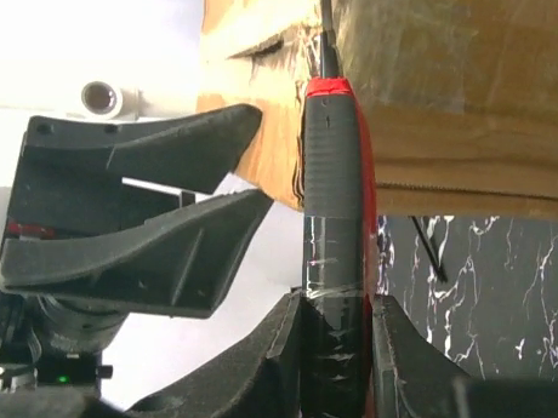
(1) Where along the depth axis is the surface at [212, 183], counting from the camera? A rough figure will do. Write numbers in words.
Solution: Thirty-one centimetres.
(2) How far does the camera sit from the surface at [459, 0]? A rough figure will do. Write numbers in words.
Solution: Twenty centimetres.
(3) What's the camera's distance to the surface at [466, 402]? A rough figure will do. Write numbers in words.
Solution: Four centimetres.
